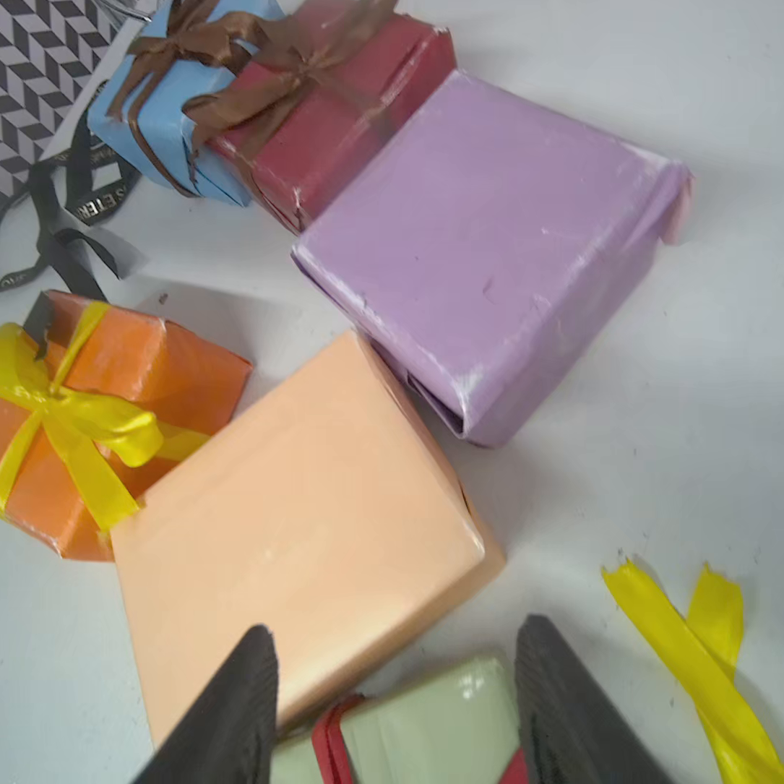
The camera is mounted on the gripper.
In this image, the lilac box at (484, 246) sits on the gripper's right.
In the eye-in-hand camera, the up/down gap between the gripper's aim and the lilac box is 0.035 metres up.
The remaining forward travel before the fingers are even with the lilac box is 0.154 metres.
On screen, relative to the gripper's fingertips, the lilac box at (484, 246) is higher.
